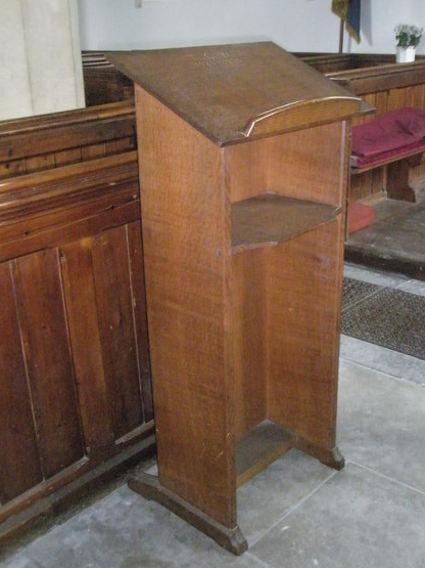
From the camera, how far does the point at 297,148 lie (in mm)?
1898

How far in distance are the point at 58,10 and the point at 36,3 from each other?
8cm

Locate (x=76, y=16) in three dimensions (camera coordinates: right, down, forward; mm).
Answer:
(-415, -811, 2079)

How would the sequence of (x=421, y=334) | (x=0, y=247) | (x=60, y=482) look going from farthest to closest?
(x=421, y=334) → (x=60, y=482) → (x=0, y=247)

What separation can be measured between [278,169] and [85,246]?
1.93 ft

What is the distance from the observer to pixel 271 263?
6.78ft

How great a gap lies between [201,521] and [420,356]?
1317 mm

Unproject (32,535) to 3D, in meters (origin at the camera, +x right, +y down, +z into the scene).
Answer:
(-0.49, 0.68, 1.85)

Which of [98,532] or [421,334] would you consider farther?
[421,334]

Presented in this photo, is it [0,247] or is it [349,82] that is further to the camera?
[349,82]

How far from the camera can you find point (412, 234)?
12.9 feet

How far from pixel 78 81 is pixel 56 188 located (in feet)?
1.96

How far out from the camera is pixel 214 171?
146 centimetres

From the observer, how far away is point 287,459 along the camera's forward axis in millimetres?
2168

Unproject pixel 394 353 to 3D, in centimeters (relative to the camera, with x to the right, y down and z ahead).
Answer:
(75, 28, 280)

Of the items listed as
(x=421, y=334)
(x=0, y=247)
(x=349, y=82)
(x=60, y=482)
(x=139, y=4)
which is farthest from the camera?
(x=139, y=4)

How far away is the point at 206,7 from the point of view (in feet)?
23.5

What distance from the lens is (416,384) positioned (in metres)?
2.56

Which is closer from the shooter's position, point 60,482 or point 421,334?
point 60,482

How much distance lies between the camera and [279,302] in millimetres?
2088

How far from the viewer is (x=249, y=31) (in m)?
6.89

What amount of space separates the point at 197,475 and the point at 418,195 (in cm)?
329

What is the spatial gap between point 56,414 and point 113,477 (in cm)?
33
